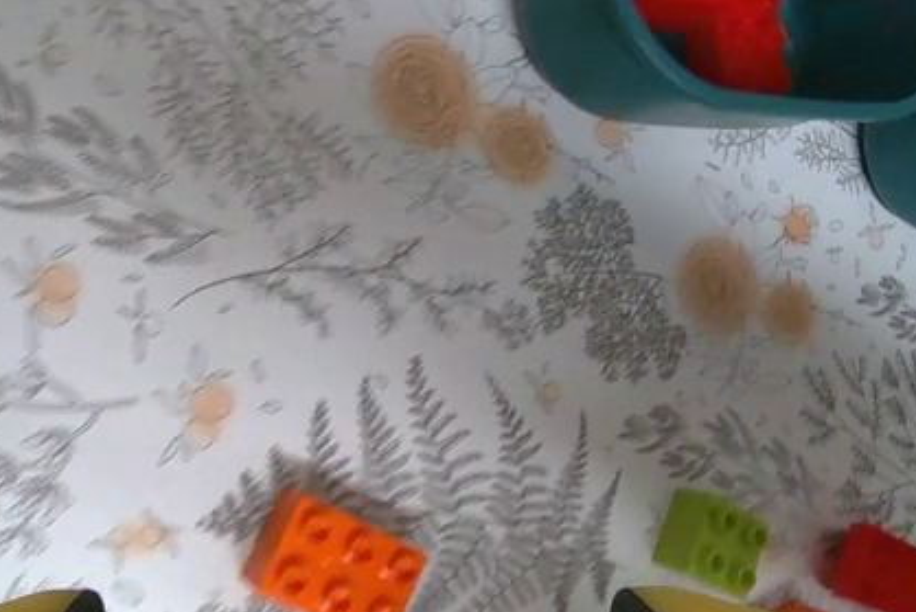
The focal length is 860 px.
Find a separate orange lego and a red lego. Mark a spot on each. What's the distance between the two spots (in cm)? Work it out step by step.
Separate orange lego: pixel (323, 564), depth ≈ 25.5 cm
Red lego: pixel (888, 575), depth ≈ 34.3 cm
Gap in the image plane ≈ 23.0 cm
Depth gap = 34.3 − 25.5 = 8.8 cm
Distance = √(gap in the image plane² + depth gap²) = √(23.0² + 8.8²) = 24.6 cm
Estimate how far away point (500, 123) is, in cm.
30.9
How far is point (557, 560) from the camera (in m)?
0.310
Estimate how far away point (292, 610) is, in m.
0.272
